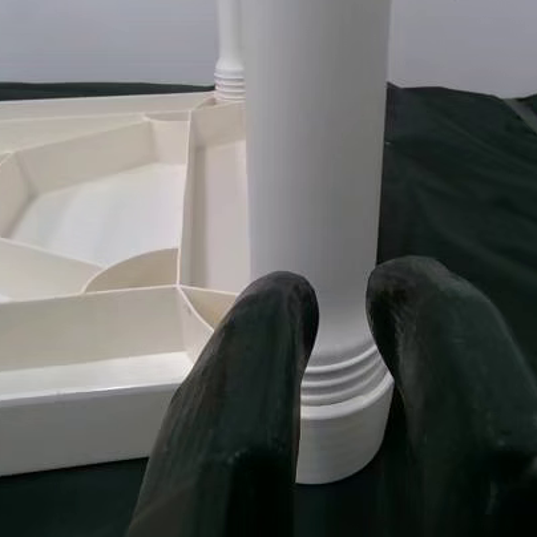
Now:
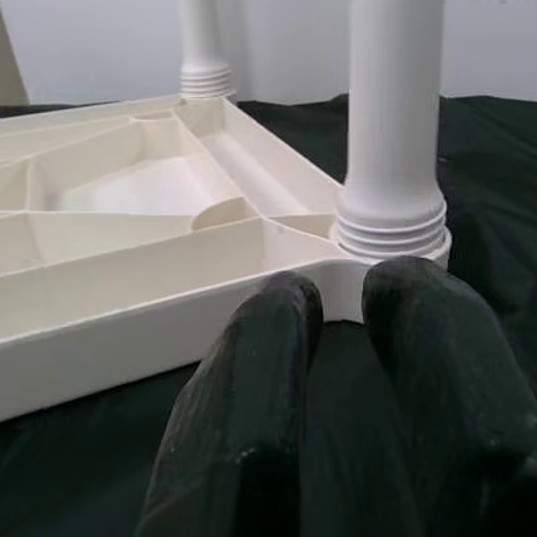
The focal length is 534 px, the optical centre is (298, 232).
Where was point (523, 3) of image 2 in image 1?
out of view
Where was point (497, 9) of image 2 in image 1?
[450, 3]
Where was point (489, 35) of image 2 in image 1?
[442, 27]
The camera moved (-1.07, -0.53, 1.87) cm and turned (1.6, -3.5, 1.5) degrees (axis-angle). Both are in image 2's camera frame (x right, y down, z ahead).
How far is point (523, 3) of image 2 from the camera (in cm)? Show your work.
In image 1: out of view, so can't triangulate
Estimated depth ≈ 47.1 cm
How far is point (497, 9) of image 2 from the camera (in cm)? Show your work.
In image 1: (450, 3)
Lens distortion: small
With the camera's turn undone = (450, 3) rotated by (-1.6, 3.5, -1.5) degrees = (478, 12)
Parallax in x = 478 − 497 = -19 px
Pixels from centre = 478 − 298 = 180 px
Depth = (focal length × move right − pixels from centre × move ahead) / parallax = (534 × (-1.07) − 180 × 1.87) / (-19) = (-571.38 − 336.6) / (-19) = -907.98 / (-19) = 47.8 cm
